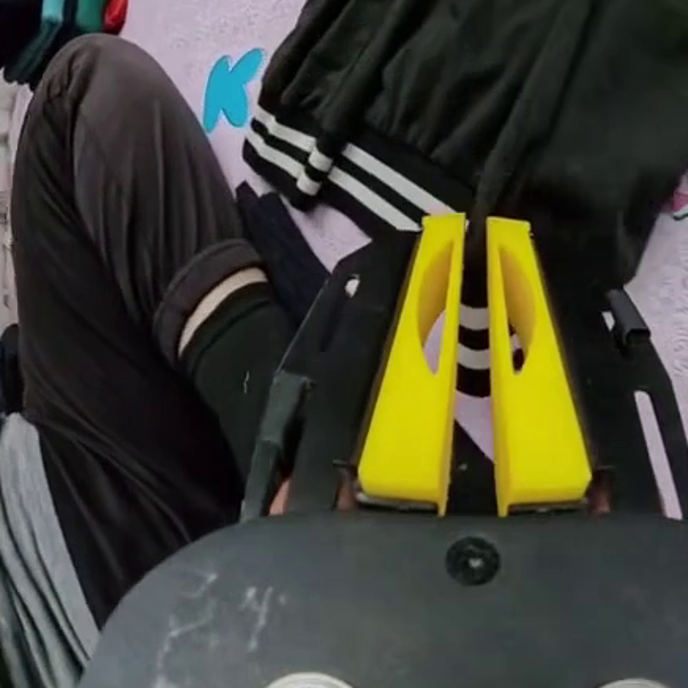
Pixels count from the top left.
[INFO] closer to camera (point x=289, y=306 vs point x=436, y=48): Point x=436, y=48
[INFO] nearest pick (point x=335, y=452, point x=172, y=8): Point x=335, y=452
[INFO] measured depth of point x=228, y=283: 13.3 inches
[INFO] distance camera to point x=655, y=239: 7.3 inches
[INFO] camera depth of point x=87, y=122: 12.9 inches
